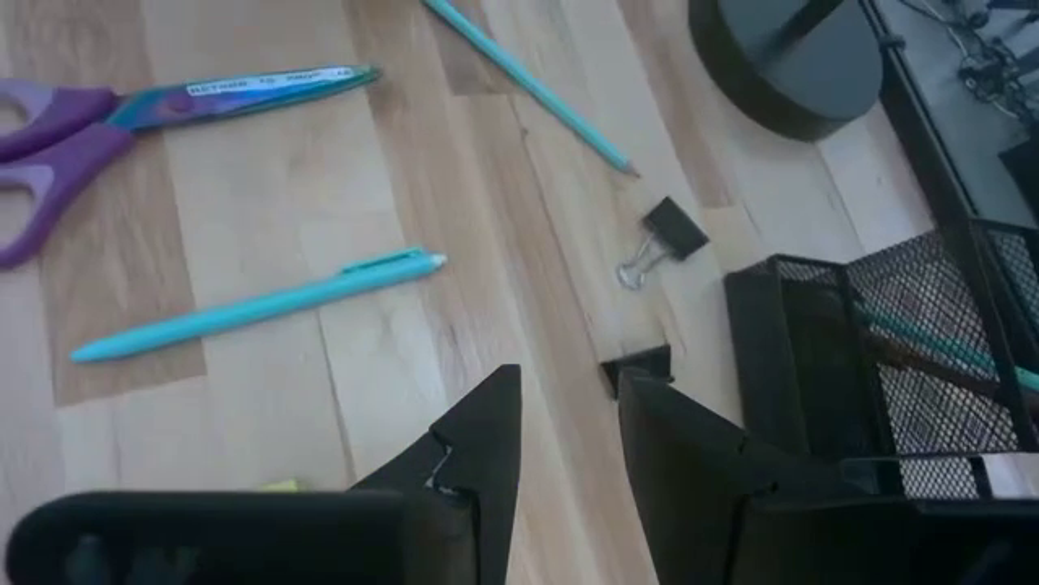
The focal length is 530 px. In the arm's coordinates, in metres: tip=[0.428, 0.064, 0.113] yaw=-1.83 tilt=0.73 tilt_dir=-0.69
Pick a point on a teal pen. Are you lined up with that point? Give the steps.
Teal pen: at (409, 265)
Spot straight below the gripper: (441, 420)
Offset right in the picture ≈ -0.018 m
Offset up in the picture ≈ 0.065 m
Picture right, in the arm's axes = (cos(yaw), sin(yaw)) = (cos(-1.83), sin(-1.83)) = (-0.256, -0.967)
Picture up, in the arm's axes = (-sin(yaw), cos(yaw)) = (0.967, -0.256)
Move = offset right × picture right + offset up × picture up = -0.018 × (-0.256, -0.967) + 0.065 × (0.967, -0.256) = (0.067, 0.001) m
Goal = tip + move = (0.428, 0.064) + (0.067, 0.001) = (0.495, 0.065) m
Length of the move = √(0.067² + 0.001²) = 0.067 m
Lined up (within 0.02 m)? 0.067 ≥ 0.02, so no
